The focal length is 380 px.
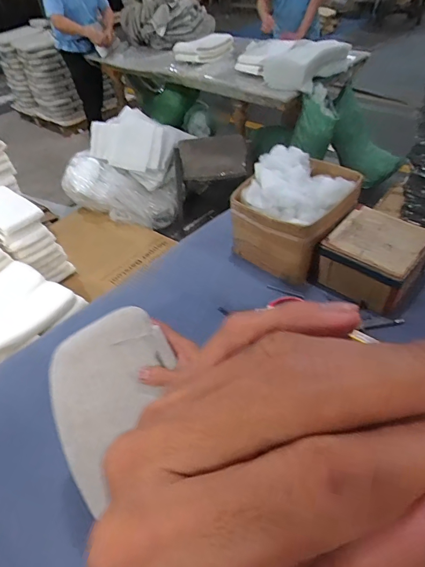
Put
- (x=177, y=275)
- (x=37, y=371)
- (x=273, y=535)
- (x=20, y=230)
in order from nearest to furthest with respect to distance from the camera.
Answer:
(x=273, y=535) < (x=37, y=371) < (x=177, y=275) < (x=20, y=230)

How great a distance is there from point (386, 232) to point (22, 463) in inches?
37.97

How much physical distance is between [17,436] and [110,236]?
1819mm

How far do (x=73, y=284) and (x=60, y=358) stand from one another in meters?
1.658

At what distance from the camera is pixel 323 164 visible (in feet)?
3.488

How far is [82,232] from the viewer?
2.429 meters

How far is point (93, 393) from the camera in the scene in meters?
0.518

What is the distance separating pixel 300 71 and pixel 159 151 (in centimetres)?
108.6

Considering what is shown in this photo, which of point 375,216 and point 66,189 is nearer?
point 375,216

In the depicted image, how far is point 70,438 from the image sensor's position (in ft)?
1.749

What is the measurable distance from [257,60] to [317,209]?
1.718m

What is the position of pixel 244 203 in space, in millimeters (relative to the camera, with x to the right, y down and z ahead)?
(86, -210, 992)

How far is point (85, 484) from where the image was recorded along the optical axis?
522 mm

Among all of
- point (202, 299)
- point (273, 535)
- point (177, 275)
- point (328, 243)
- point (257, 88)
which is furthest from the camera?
point (257, 88)

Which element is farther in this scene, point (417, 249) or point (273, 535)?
point (417, 249)

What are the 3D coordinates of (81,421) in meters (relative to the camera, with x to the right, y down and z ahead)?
(-0.184, 0.193, 0.526)

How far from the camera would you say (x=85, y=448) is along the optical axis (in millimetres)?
523

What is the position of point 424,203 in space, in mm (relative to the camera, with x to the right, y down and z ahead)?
(1070, -402, 1895)

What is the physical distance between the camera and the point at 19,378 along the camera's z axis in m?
0.820

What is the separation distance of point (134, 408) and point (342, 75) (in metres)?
2.531

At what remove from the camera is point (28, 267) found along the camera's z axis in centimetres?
174.7

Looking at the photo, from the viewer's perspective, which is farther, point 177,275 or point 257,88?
point 257,88

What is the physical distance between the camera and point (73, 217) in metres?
2.417
